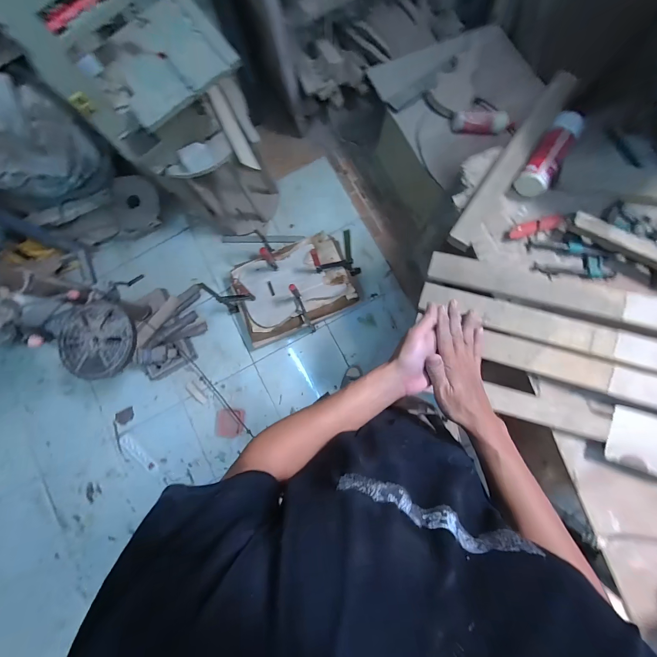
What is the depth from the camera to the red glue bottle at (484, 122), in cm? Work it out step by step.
Opposite edges: (450, 122), (510, 122)
Real span across the line of sight ≈ 22.1 cm
Span in pixels = 510 − 450 = 60 px
Focal length ≈ 300 px
Depth = focal length × real span / span in pixels = 300 × 22.1 / 60 = 110.5 cm
